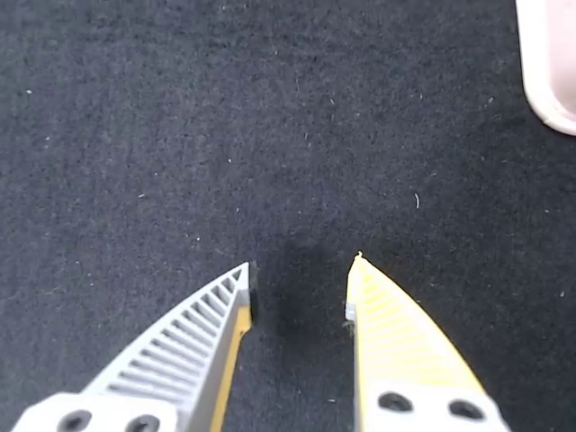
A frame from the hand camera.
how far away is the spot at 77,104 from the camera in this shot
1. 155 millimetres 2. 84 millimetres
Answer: 1
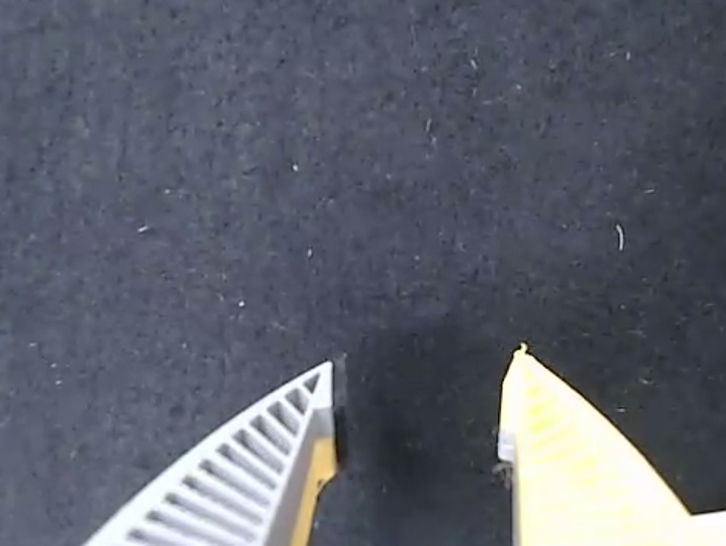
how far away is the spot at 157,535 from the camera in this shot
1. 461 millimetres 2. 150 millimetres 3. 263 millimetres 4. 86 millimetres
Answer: 4
